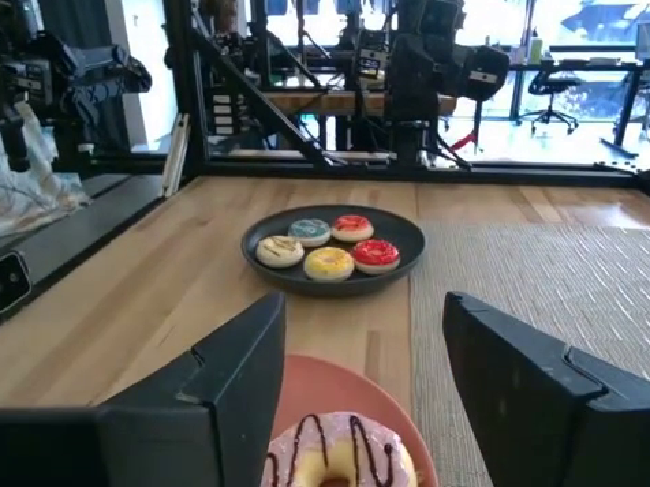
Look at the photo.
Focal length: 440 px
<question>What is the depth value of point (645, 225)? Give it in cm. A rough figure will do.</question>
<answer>about 55 cm</answer>
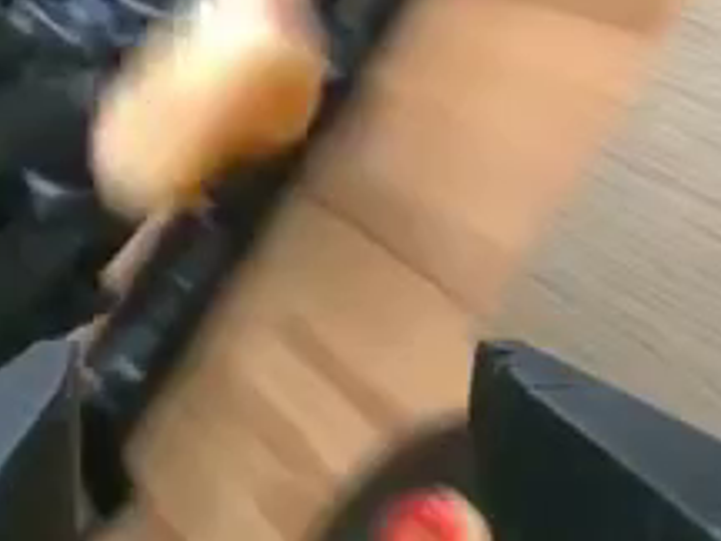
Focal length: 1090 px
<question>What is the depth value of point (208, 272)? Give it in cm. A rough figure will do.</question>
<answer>about 61 cm</answer>
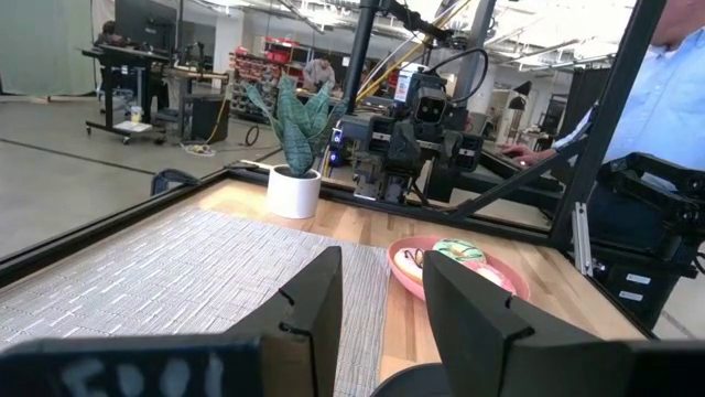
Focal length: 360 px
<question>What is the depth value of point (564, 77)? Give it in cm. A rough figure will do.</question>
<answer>about 370 cm</answer>
